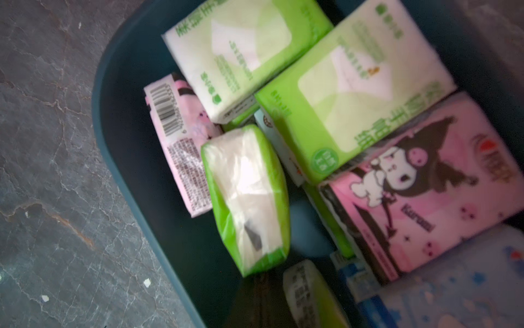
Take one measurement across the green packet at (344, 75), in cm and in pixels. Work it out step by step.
True size ≈ 5.0 cm
Edge pixels: (320, 40), (385, 135)
Size in the image = √((385 − 320)² + (135 − 40)²) = 115 px
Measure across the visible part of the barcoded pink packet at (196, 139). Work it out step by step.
True size ≈ 3.4 cm
Edge pixels: (164, 153), (221, 129)
Size in the image = √((221 − 164)² + (153 − 129)²) = 62 px
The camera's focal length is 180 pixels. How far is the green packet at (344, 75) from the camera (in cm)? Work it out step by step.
Distance = focal length × true size ÷ size in the image = 180 × 5.0 ÷ 115 = 7.8 cm
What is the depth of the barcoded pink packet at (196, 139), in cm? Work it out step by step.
Distance = focal length × true size ÷ size in the image = 180 × 3.4 ÷ 62 = 9.9 cm
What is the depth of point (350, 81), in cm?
8.3
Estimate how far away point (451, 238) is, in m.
0.08
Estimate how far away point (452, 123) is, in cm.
7.8
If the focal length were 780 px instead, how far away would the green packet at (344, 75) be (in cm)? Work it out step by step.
Distance = focal length × true size ÷ size in the image = 780 × 5.0 ÷ 115 = 33.9 cm
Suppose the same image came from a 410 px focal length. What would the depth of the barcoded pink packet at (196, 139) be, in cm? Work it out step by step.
Distance = focal length × true size ÷ size in the image = 410 × 3.4 ÷ 62 = 22.5 cm
